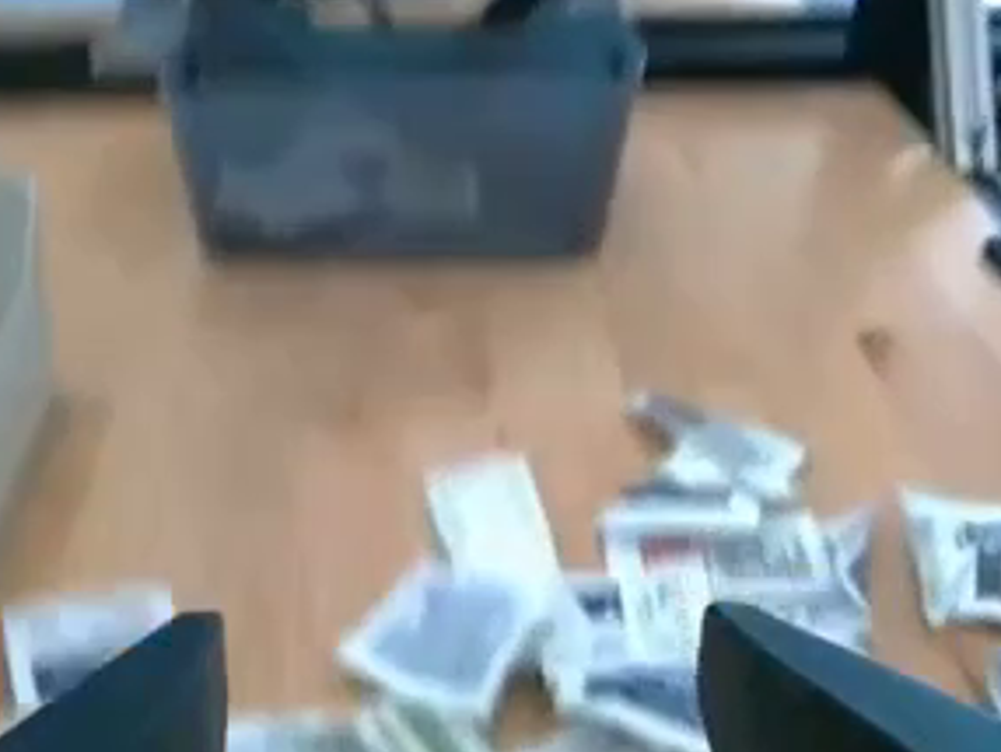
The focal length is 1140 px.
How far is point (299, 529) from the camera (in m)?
0.356
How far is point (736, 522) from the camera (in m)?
0.328
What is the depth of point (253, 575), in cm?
34.1
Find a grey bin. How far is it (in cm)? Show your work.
Location: (383, 141)
Endpoints: (172, 126), (623, 134)
Size in pixels = sqrt((623 - 172)^2 + (134 - 126)^2) = 451 px
Physical size: about 18.0 cm
Depth = focal length * physical size / size in pixels = 1140 * 18.0 / 451 = 45.5 cm
